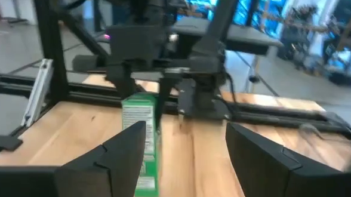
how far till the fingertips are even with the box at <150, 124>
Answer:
0.112 m
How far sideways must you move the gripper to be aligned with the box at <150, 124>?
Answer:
left 0.036 m
